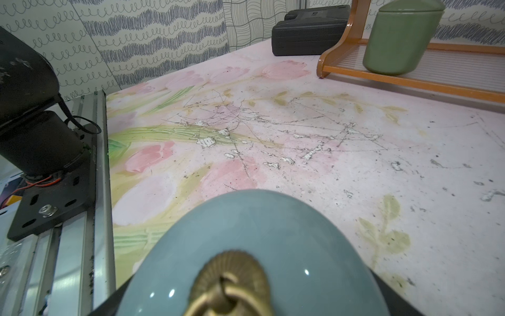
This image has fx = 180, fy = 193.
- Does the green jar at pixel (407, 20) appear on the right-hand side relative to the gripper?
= yes
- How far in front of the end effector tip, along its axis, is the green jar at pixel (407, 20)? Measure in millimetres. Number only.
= 216
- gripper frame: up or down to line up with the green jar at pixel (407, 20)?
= up
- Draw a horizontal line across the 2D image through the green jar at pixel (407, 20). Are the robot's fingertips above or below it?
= below
